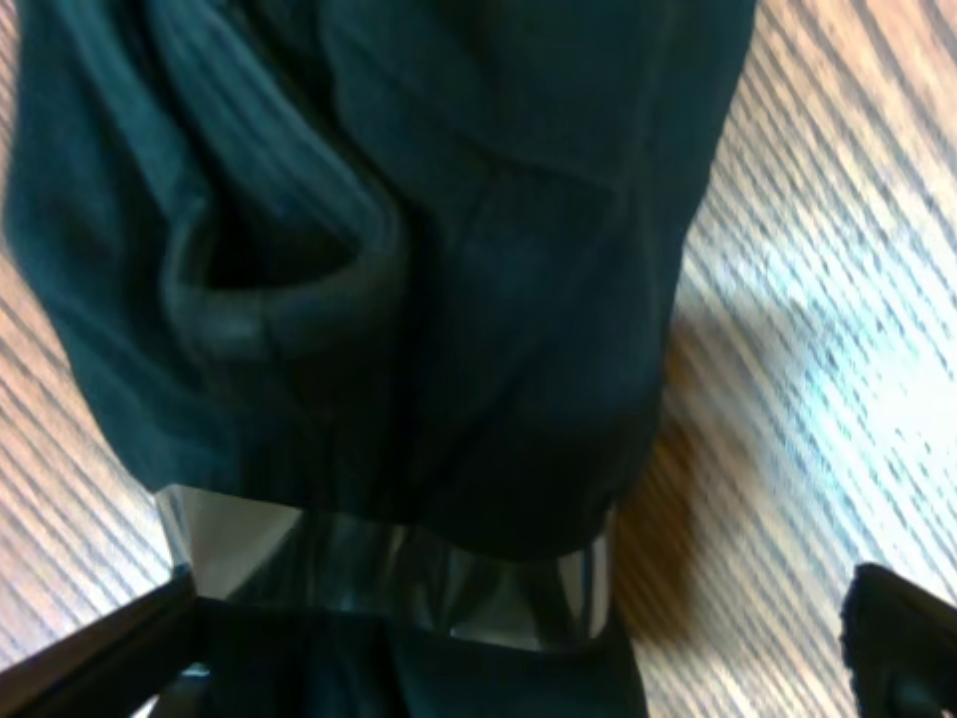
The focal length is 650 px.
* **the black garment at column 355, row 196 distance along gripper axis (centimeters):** 4
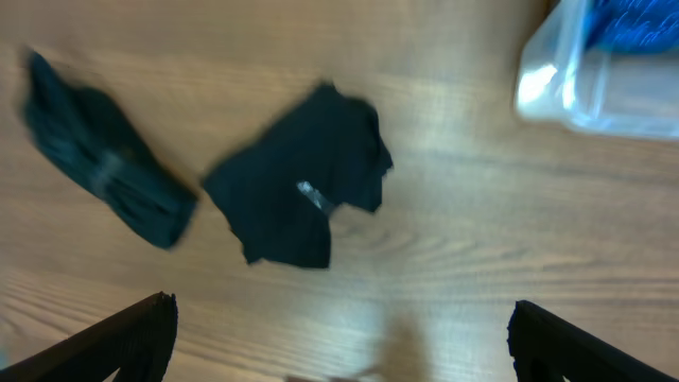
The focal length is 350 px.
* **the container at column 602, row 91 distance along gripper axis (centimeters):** 27
